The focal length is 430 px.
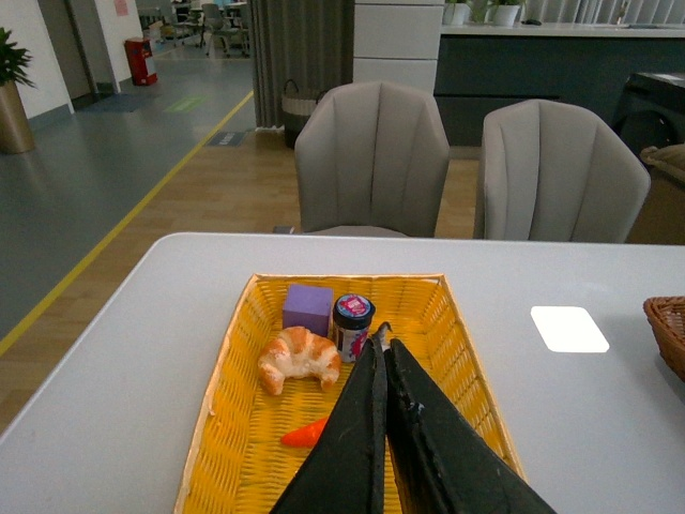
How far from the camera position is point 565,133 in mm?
1003

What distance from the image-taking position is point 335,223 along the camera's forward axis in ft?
4.232

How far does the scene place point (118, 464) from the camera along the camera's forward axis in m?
0.434

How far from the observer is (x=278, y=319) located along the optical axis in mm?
605

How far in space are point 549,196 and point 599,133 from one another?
0.588 ft

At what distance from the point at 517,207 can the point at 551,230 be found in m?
0.117

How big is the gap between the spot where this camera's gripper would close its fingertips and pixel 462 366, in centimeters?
42.1

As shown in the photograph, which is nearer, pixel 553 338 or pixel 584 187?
pixel 553 338

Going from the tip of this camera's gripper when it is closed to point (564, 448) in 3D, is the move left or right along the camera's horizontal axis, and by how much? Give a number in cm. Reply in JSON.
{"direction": "right", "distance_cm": 23.1}

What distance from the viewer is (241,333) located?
0.521 m

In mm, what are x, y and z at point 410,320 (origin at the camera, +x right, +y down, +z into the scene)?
(98, 83, 615)

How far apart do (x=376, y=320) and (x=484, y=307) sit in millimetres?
183

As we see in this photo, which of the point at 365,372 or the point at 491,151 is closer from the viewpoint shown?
the point at 365,372

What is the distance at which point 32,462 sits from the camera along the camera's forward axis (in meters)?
0.439

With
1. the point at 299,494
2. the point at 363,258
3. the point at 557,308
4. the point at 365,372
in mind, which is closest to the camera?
the point at 299,494

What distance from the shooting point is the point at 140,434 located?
464mm

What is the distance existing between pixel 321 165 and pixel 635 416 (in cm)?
89.9

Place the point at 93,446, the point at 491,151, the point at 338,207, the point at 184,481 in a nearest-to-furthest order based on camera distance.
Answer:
the point at 184,481
the point at 93,446
the point at 491,151
the point at 338,207

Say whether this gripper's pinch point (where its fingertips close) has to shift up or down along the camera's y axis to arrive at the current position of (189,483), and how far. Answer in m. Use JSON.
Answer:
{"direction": "down", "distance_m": 0.158}

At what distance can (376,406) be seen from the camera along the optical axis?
2.94 inches

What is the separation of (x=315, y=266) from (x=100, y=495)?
1.510ft

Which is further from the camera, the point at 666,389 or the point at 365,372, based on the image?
the point at 666,389

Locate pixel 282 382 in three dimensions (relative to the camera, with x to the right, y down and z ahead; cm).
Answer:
(-6.9, 13.7, 49.0)

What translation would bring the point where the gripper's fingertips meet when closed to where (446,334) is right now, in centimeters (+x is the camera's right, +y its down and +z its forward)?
(12.4, 7.0, 44.1)

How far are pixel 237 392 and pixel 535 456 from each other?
325mm

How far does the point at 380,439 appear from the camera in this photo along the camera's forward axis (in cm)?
6.9

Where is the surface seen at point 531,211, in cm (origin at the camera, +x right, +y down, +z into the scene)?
(46.2, -12.6, 103.9)
